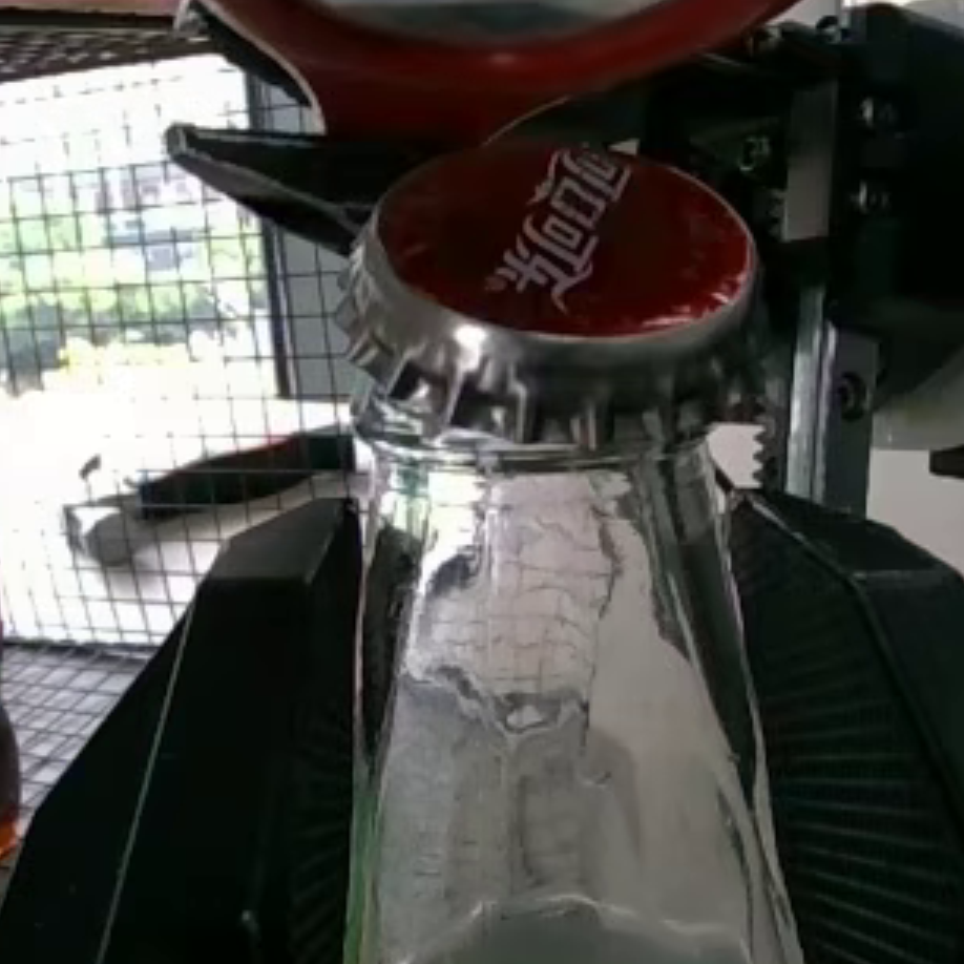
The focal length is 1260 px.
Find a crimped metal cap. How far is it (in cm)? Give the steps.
Location: (546, 294)
Edges: (351, 275), (752, 316)
Size in pixels = sqrt((752 - 351)^2 + (316 - 275)^2) = 403 px
Real size: about 2.9 cm
Distance from the camera = focal length * real size / size in pixels = 1260 * 2.9 / 403 = 9.1 cm
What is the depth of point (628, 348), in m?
0.082
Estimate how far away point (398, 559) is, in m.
0.090
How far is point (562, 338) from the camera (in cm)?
8.1
